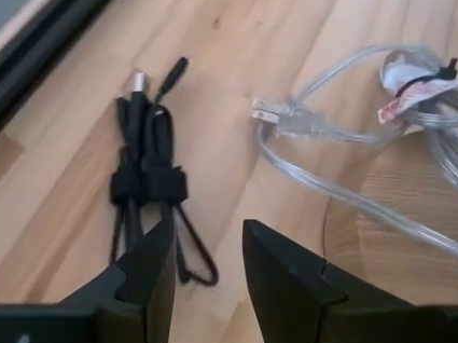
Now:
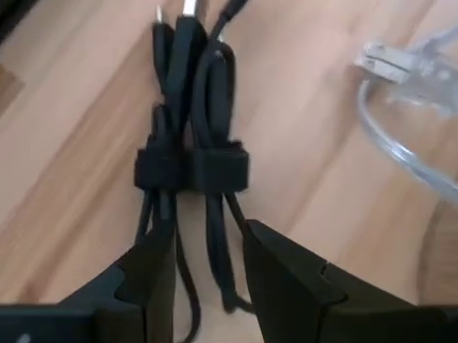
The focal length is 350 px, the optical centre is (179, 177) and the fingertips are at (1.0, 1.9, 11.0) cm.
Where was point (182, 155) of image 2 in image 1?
[141, 179]
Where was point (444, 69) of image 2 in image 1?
[299, 111]
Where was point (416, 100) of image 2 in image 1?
[292, 133]
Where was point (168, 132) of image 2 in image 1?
[130, 162]
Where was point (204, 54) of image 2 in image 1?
[149, 113]
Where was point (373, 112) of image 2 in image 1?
[269, 145]
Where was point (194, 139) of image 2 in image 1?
[149, 165]
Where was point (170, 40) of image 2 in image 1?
[128, 106]
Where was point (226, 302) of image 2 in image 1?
[182, 276]
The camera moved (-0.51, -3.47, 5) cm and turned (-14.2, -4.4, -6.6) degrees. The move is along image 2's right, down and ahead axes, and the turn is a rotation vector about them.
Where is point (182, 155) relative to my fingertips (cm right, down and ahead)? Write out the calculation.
Same point in image 1: (141, 179)
Lens distortion: small
Without the rotation = (141, 179) rotated by (14.2, 4.4, 6.6) degrees = (172, 88)
Shift in y = 88 − 155 = -67 px
Pixels from centre = 88 − 177 = -89 px
Depth = (focal length × move down − pixels from centre × move ahead) ÷ shift = (350 × (-3.47) − (-89) × 5) ÷ (-67) = (-1214.5 − (-445)) ÷ (-67) = -769.5 ÷ (-67) = 11.5 cm
Right of the camera = (x − centre x) × depth ÷ focal length = (182 − 179) × 11.5 ÷ 350 = 0.1 cm
Down from the camera = (y − centre y) × depth ÷ focal length = (155 − 177) × 11.5 ÷ 350 = -0.7 cm
From the fingertips = (right, down, depth) − fingertips = (0.1, -0.7, 11.5) − (1.0, 1.9, 11.0) = (-0.9, -2.6, 0.5) cm
Between the fingers? no
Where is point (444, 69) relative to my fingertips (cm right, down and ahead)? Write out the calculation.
Same point in image 1: (299, 111)
Lens distortion: small
Without the rotation = (299, 111) rotated by (14.2, 4.4, 6.6) degrees = (354, 29)
Shift in x = 354 − 444 = -90 px
Pixels from centre = 354 − 179 = 175 px
Depth = (focal length × move right − pixels from centre × move ahead) ÷ shift = (350 × (-0.51) − 175 × 5) ÷ (-90) = (-178.5 − 875) ÷ (-90) = -1053.5 ÷ (-90) = 11.7 cm
Right of the camera = (x − centre x) × depth ÷ focal length = (444 − 179) × 11.7 ÷ 350 = 8.9 cm
Down from the camera = (y − centre y) × depth ÷ focal length = (69 − 177) × 11.7 ÷ 350 = -3.6 cm
From the fingertips = (right, down, depth) − fingertips = (8.9, -3.6, 11.7) − (1.0, 1.9, 11.0) = (7.9, -5.5, 0.7) cm
Between the fingers? no
